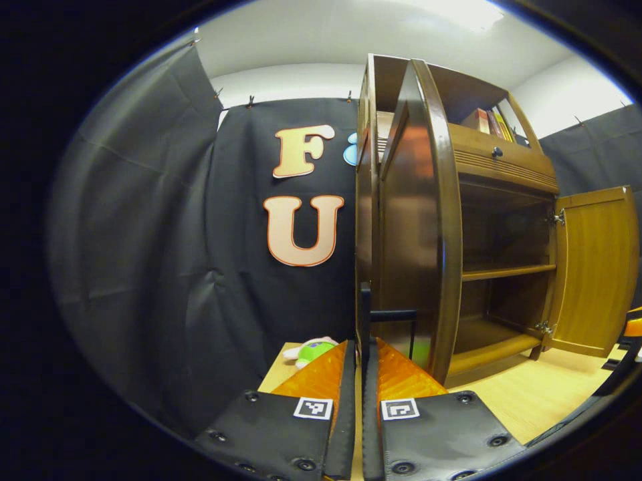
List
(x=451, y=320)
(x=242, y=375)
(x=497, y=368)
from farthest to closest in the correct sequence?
(x=242, y=375) > (x=497, y=368) > (x=451, y=320)

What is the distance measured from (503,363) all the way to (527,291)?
0.955 feet

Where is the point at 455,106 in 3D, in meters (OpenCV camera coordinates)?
(0.542, -0.683, 0.620)

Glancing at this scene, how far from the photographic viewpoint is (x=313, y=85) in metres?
1.011

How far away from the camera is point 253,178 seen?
934 mm

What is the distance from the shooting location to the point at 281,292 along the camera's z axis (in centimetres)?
89.6

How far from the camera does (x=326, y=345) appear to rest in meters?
0.570

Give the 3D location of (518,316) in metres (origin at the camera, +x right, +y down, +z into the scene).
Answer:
(0.678, 0.315, 0.463)

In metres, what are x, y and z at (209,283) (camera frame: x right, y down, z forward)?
(-0.480, 0.199, 0.805)

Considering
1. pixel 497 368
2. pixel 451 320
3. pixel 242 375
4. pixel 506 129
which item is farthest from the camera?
pixel 242 375

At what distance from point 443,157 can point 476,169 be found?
0.360 meters

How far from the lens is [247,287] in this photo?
3.021ft

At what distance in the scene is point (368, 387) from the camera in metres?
0.071

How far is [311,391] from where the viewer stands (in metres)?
0.071

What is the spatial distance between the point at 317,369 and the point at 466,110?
3.613 ft

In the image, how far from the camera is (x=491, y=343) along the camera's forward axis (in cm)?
43.3

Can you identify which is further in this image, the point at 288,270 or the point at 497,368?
the point at 288,270

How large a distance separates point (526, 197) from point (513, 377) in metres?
0.586

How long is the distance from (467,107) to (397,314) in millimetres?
1033

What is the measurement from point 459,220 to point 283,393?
5.45 inches

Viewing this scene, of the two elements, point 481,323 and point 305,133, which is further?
point 305,133

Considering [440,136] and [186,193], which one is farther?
[186,193]

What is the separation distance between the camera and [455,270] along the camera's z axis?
0.340 ft
